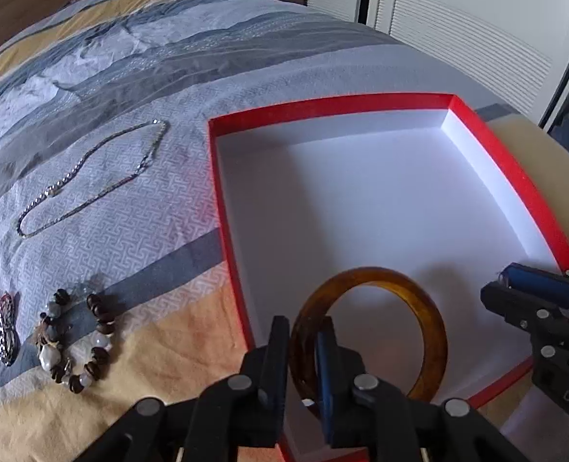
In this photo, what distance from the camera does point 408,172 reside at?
0.683ft

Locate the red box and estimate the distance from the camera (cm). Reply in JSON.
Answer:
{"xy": [332, 107], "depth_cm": 20.2}

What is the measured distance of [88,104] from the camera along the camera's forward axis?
29.7 centimetres

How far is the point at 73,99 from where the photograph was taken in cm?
32.4

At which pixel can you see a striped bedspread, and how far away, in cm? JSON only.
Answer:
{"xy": [151, 260], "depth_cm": 17.1}

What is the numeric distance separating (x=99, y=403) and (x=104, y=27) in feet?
3.42

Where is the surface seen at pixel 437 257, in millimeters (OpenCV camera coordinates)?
(95, 16, 169)

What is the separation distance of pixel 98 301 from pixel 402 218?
0.20 metres

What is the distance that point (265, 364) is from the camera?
0.263 ft

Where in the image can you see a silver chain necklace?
(94,182)

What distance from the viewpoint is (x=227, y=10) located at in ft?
1.82

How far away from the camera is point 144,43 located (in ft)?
1.46

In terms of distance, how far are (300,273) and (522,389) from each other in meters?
0.15

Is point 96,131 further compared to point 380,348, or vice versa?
point 96,131

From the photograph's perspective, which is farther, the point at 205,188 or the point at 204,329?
the point at 205,188

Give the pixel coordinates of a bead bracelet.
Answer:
(74, 342)

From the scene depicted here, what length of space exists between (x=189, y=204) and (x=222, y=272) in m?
0.06

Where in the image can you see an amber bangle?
[423,308]

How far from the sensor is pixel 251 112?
0.19m

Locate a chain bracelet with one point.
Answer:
[6, 333]

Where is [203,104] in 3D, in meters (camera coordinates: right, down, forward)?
(-0.078, -0.121, 0.260)

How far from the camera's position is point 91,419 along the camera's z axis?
0.11m
